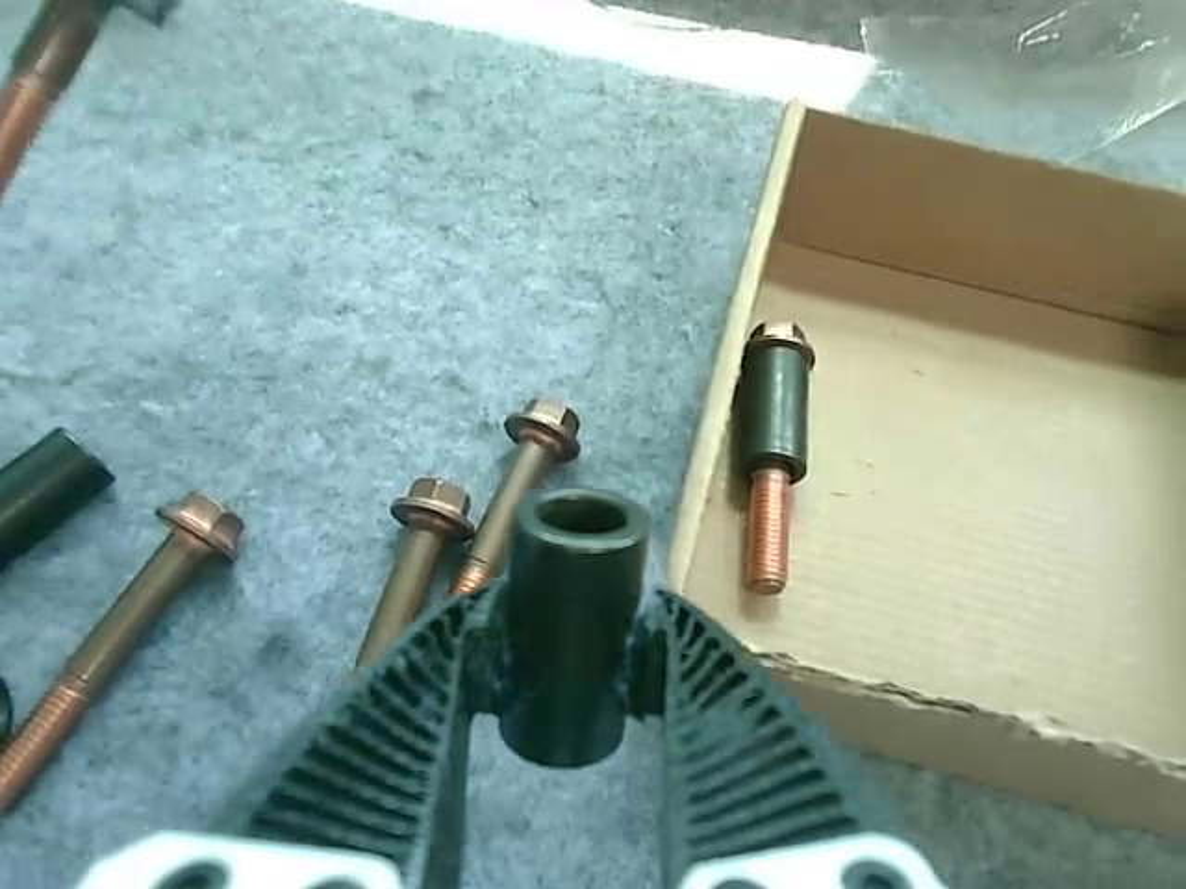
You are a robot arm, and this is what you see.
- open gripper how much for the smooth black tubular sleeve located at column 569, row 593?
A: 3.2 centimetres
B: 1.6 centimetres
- B: 1.6 centimetres
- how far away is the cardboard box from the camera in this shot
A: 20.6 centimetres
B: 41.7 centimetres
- A: 20.6 centimetres
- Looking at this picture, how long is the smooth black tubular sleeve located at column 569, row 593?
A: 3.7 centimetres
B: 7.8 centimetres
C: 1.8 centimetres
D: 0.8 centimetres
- A: 3.7 centimetres
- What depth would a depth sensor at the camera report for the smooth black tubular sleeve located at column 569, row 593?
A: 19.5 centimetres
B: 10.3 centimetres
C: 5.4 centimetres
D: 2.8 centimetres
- B: 10.3 centimetres
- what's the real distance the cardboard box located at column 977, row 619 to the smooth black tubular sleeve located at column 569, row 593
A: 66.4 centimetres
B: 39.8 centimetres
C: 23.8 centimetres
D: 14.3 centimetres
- D: 14.3 centimetres
